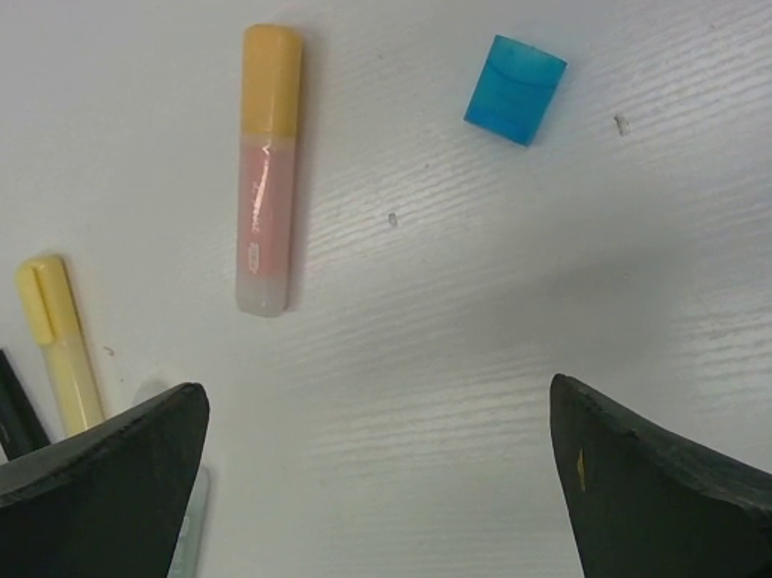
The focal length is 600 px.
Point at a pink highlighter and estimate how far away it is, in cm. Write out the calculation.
Location: (271, 47)
Edges: (263, 315), (273, 26)
Size in the image = sqrt((273 - 263)**2 + (315 - 26)**2) = 289 px
Actual size ~ 11.7 cm
Depth = focal length * actual size / size in the image = 600 * 11.7 / 289 = 24.3 cm
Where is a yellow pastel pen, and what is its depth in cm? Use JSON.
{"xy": [41, 277], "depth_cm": 30.2}
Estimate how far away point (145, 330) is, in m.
0.301
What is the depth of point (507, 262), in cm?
23.1
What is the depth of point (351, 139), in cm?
24.1
